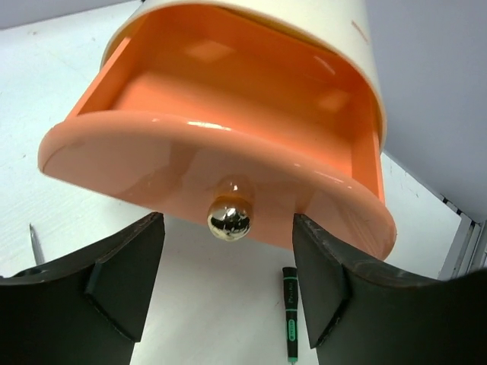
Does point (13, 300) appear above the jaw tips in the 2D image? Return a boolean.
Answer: false
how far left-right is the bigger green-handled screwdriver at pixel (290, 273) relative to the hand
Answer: right by 0.067 m
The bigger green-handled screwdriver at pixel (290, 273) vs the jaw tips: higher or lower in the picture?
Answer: lower
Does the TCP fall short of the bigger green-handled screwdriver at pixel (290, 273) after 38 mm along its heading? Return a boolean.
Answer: true
